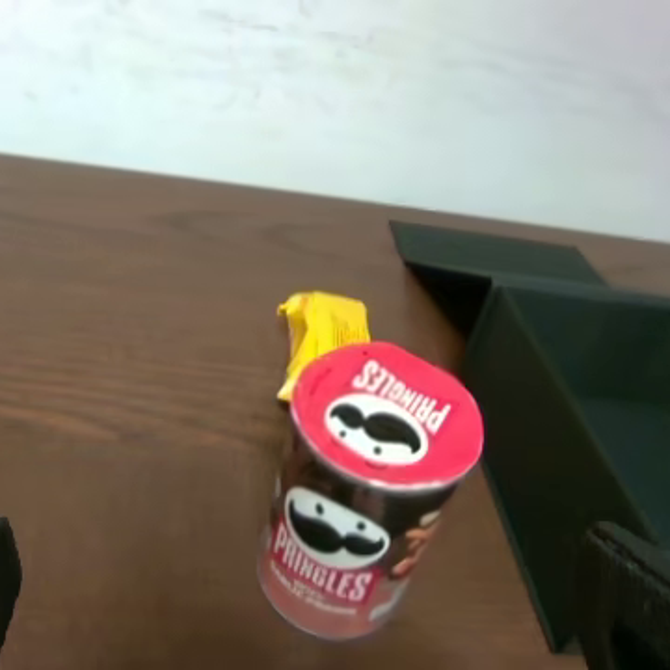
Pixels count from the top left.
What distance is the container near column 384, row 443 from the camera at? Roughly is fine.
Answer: about 8 inches
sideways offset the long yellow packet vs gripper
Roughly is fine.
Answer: 1 inch right
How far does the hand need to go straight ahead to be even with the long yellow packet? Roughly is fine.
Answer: about 11 inches
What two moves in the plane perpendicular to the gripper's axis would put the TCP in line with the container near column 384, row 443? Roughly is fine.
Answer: 1 inch right / 2 inches down
